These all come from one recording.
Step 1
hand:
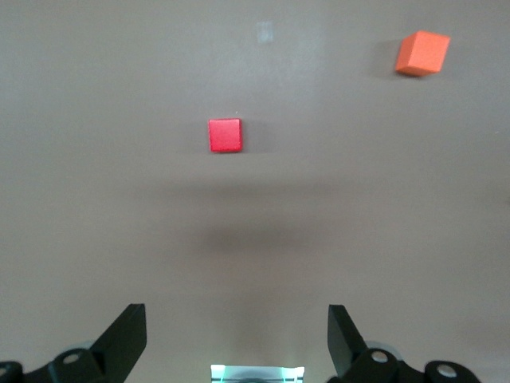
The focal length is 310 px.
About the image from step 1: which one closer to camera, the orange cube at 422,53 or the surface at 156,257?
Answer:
orange cube at 422,53
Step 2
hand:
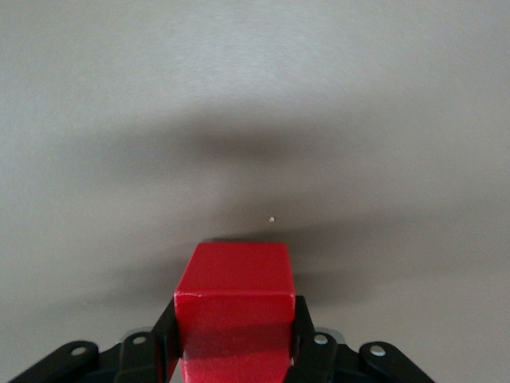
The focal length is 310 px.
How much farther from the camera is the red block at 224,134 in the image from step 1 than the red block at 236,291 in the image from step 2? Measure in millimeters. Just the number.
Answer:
357
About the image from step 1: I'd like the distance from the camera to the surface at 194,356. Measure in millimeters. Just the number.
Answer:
634
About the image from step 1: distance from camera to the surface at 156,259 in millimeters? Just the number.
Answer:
577
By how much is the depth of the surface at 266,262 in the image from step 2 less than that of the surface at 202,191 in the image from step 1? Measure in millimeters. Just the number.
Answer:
398
